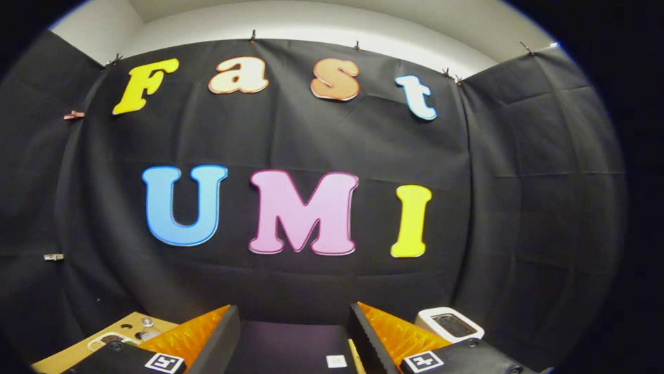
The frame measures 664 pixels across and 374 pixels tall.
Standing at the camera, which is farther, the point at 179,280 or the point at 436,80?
the point at 436,80

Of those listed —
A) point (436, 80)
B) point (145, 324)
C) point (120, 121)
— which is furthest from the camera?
point (436, 80)

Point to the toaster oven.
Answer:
(290, 372)

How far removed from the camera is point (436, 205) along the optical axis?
854 mm

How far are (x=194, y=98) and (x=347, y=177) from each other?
695 millimetres

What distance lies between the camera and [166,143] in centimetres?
67.7

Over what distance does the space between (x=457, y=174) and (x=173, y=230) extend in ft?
3.767

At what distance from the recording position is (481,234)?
0.846 m

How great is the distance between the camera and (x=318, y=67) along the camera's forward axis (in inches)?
35.53

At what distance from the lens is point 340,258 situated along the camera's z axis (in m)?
0.726

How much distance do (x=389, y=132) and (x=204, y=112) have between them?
720 mm

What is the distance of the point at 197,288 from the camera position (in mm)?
604

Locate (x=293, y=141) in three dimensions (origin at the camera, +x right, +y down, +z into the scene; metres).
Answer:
(-0.130, -0.182, 0.779)

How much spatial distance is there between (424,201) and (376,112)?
44.4 centimetres

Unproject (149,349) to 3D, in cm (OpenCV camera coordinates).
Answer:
(-7.7, 8.0, 5.1)

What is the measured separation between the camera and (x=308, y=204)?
2.428 feet

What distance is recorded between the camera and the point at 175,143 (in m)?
0.684

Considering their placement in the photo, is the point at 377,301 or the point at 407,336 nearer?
the point at 407,336
